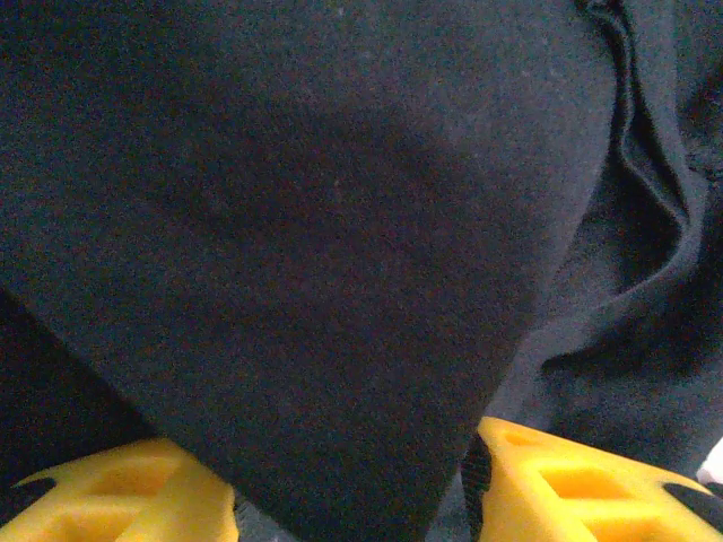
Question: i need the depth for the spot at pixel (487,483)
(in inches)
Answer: Roughly 3.1 inches

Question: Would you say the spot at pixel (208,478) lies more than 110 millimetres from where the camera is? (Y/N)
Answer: N

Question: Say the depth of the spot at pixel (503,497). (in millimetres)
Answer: Roughly 70 millimetres

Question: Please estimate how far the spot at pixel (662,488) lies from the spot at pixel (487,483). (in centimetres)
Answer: Roughly 2.6 centimetres

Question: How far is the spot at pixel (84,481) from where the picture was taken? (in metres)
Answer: Roughly 0.063 metres

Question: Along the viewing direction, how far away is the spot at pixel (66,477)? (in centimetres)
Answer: Roughly 6.4 centimetres

